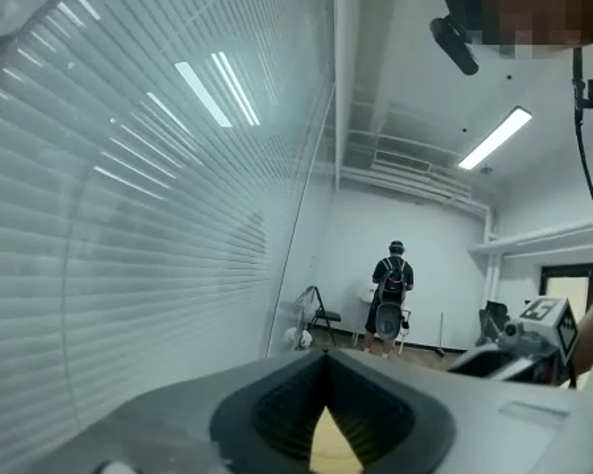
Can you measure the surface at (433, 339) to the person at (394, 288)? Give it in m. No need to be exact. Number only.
1.9

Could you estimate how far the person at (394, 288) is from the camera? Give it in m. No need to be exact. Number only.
2.3

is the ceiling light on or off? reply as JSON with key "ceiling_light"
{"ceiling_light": "on"}

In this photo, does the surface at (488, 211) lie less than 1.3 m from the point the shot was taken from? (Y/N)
N

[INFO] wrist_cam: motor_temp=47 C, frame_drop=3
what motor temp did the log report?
47 C

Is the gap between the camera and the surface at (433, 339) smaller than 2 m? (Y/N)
N

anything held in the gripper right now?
nothing that I can see

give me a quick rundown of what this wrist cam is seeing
A white-walled room seen through a wide-angle lens, with a big slatted-blind surface filling the left side. Someone in dark clothes with a backpack stands at the far end, facing away, with dark chairs nearby. The dark gripper fingers are at the bottom, and a white block with a black printed marker is at the right.

